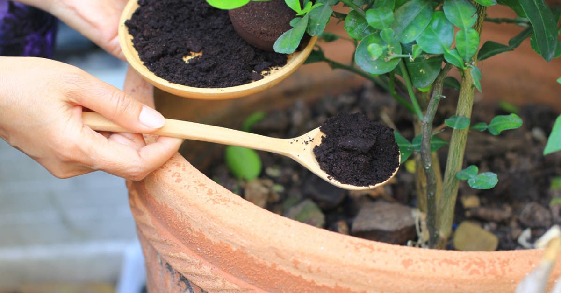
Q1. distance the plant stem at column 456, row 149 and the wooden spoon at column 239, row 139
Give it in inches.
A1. 5.2 in

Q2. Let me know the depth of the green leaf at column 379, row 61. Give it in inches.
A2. 16.3 in

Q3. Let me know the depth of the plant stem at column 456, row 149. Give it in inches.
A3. 18.2 in

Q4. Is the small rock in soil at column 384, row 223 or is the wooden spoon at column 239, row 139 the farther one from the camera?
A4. the small rock in soil

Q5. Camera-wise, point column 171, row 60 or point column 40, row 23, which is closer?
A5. point column 171, row 60

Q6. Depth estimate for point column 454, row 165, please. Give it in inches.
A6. 18.4 in

